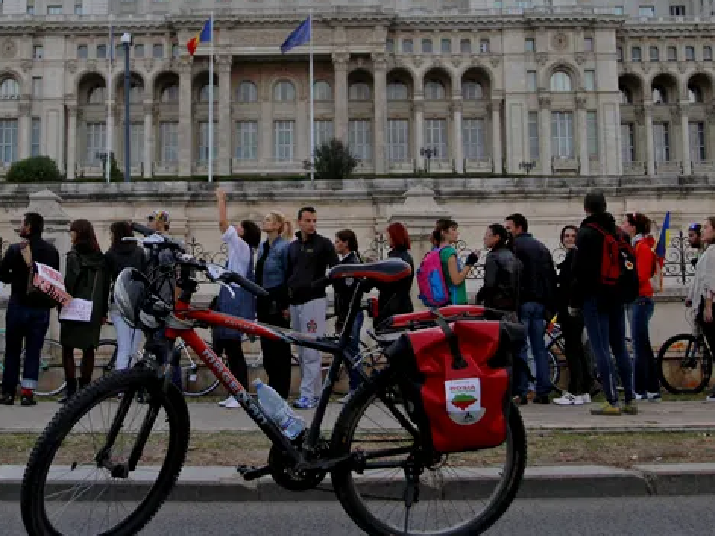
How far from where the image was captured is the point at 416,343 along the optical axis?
3385mm

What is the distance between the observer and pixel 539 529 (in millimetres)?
4047

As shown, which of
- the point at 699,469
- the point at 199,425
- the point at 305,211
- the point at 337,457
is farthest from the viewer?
the point at 305,211

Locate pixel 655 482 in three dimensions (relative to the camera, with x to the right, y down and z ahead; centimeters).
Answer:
(164, 119, 482)

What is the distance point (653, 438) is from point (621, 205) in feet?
46.5

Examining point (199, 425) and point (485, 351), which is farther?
point (199, 425)

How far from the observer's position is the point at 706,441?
19.5 feet

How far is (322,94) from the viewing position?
65.8 m

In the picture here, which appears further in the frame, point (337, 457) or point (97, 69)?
point (97, 69)

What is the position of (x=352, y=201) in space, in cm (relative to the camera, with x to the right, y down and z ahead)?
(-12, -149, 1912)

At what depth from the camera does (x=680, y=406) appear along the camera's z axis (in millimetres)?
8365

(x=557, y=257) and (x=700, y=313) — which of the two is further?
(x=557, y=257)

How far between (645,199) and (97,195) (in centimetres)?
1227

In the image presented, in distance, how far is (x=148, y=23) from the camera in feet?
207

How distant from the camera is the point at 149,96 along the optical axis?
64.2 metres

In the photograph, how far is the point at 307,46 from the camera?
203 ft

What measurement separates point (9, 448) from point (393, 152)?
205 feet

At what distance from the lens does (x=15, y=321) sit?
8.56 metres

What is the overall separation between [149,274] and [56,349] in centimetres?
711

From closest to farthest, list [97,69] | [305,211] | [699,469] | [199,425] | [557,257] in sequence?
[699,469]
[199,425]
[305,211]
[557,257]
[97,69]

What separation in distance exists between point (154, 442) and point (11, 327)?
5.85 m

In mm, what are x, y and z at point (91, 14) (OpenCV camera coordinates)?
(-21903, -20860, 69533)

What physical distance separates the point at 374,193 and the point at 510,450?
51.2 feet
